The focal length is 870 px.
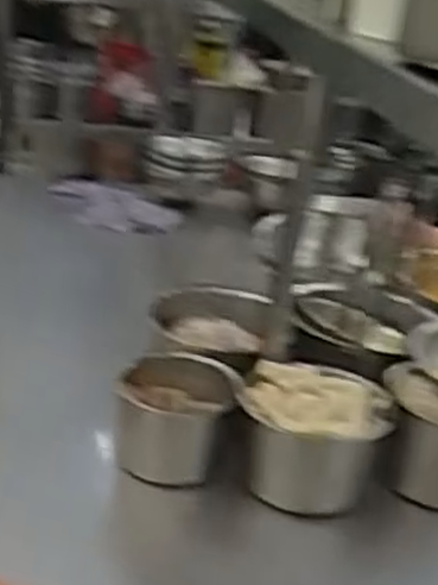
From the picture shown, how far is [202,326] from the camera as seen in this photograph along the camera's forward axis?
105.1 centimetres

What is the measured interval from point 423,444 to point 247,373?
0.202 metres

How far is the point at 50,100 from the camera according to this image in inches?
83.82

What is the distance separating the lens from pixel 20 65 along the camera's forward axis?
229.0 cm

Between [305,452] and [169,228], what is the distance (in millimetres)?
781

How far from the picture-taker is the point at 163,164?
65.28 inches

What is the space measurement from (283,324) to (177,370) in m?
0.164

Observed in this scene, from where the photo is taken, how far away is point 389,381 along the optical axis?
0.962 m

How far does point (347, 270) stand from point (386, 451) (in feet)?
1.530

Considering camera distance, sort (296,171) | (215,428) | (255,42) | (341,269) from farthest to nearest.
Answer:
(255,42)
(296,171)
(341,269)
(215,428)

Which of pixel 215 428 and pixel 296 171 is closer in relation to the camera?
pixel 215 428

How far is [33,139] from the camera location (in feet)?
7.132

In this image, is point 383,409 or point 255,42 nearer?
point 383,409

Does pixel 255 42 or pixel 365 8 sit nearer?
pixel 365 8

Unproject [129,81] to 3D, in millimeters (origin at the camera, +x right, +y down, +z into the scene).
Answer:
(-216, -498, 2181)

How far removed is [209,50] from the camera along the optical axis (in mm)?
2413

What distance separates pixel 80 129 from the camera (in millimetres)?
2223

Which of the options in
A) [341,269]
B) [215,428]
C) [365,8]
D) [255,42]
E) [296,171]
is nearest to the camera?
[215,428]

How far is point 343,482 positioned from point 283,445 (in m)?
0.089

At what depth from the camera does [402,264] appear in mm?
1352

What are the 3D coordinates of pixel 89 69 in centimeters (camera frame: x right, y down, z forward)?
(-31.6, -53.2, 220.2)

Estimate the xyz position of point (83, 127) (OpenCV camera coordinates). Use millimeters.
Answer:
(-333, -396, 2203)

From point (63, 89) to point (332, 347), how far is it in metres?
1.436
